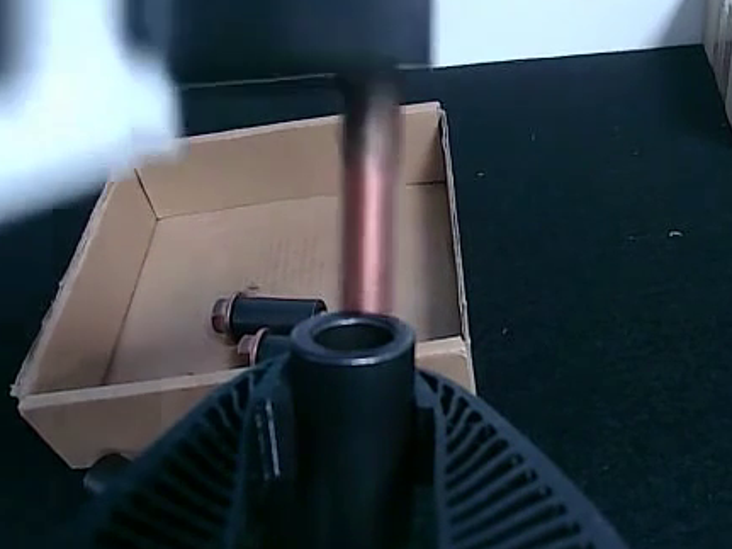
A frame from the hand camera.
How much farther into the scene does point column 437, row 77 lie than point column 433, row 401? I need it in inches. 13.5 in
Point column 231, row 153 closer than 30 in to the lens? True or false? true
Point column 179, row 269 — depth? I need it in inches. 14.7 in
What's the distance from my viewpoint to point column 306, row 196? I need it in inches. 15.4 in
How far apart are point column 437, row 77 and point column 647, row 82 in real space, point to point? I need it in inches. 4.8 in
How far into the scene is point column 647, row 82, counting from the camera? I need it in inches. 16.6 in
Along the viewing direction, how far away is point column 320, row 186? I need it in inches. 15.2 in
